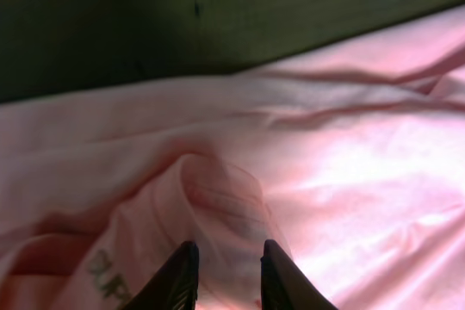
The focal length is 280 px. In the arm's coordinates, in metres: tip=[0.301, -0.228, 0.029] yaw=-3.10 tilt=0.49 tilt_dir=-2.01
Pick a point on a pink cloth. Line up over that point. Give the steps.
Pink cloth: at (324, 151)
Spot straight below the gripper: (219, 250)
Error right in the picture ≈ 0.049 m
Error up in the picture ≈ 0.035 m
Picture right, in the arm's axes = (cos(yaw), sin(yaw)) = (cos(-3.10), sin(-3.10)) = (-0.999, -0.042)
Picture up, in the arm's axes = (-sin(yaw), cos(yaw)) = (0.042, -0.999)
Move = error right * picture right + error up * picture up = 0.049 * (-0.999, -0.042) + 0.035 * (0.042, -0.999) = (-0.047, -0.037) m
Target = tip + move = (0.301, -0.228) + (-0.047, -0.037) = (0.254, -0.265) m
Length of the move = sqrt((-0.047)^2 + (-0.037)^2) = 0.060 m
Lined up before moving (within 0.02 m)? 0.060 >= 0.02, so no
